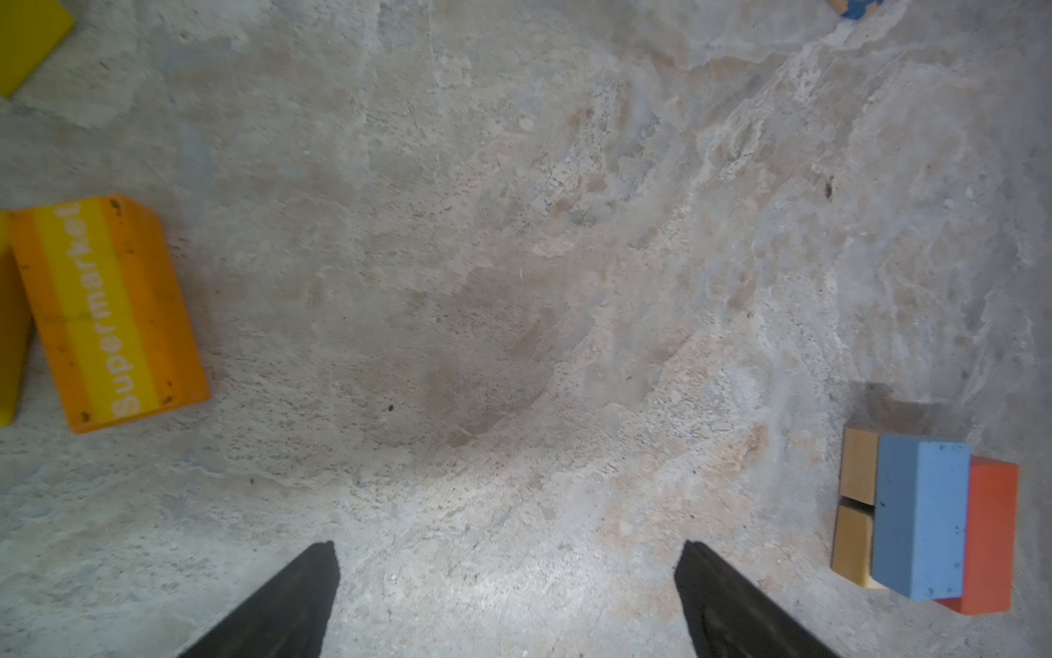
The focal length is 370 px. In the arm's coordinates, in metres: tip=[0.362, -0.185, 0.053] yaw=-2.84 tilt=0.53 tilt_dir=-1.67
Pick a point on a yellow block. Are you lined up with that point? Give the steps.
Yellow block: pixel (100, 282)
Going straight down, the gripper lands at: (478, 495)
Offset right in the image ≈ -0.108 m
Offset up in the image ≈ 0.070 m
Image right, in the arm's axes = (cos(yaw), sin(yaw)) = (cos(-2.84), sin(-2.84)) = (-0.955, -0.297)
Image up, in the arm's axes = (-sin(yaw), cos(yaw)) = (0.297, -0.955)
Move = offset right * image right + offset up * image up = -0.108 * (-0.955, -0.297) + 0.070 * (0.297, -0.955) = (0.124, -0.035) m
Goal = tip + move = (0.362, -0.185) + (0.124, -0.035) = (0.486, -0.220) m
Distance to move = sqrt(0.124^2 + (-0.035)^2) = 0.129 m
Lined up (within 0.02 m)? 0.129 >= 0.02, so no
